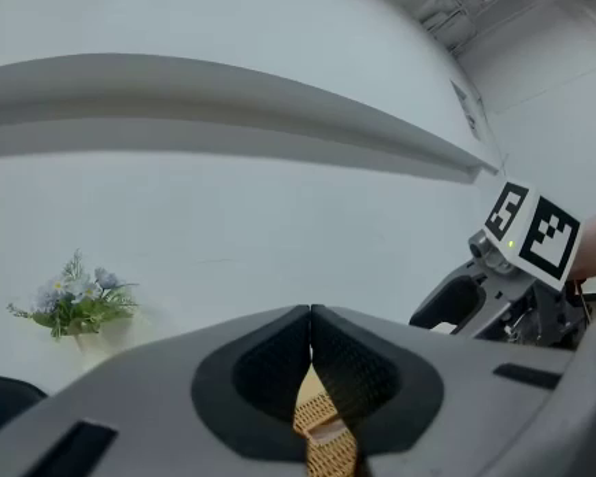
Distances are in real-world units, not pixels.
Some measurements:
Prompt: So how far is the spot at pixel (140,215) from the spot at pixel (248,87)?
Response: The actual distance between the spot at pixel (140,215) and the spot at pixel (248,87) is close to 41.8 centimetres.

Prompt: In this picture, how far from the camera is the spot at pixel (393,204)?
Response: The camera sees the spot at pixel (393,204) at a depth of 83.0 centimetres.

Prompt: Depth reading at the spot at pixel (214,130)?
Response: The spot at pixel (214,130) sits 49.9 centimetres from the camera.

